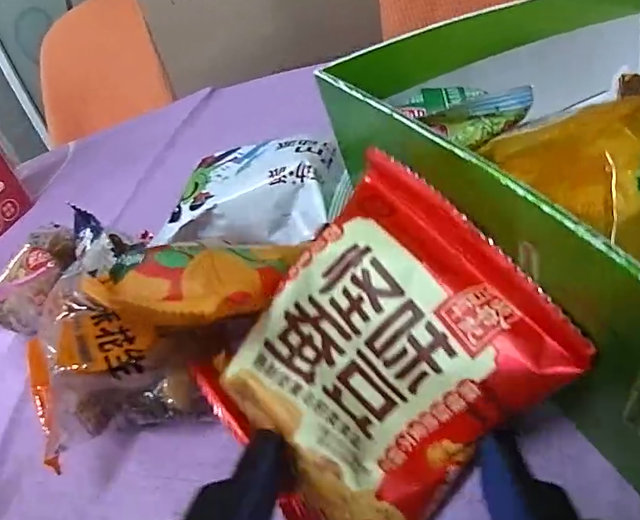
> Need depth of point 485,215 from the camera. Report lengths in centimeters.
10.5 cm
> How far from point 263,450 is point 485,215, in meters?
0.074 m
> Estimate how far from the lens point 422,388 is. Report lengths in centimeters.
10.1 cm
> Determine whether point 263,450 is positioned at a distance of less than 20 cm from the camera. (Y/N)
Y
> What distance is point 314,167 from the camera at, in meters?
0.191 m
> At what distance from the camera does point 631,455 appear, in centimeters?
8.9 cm
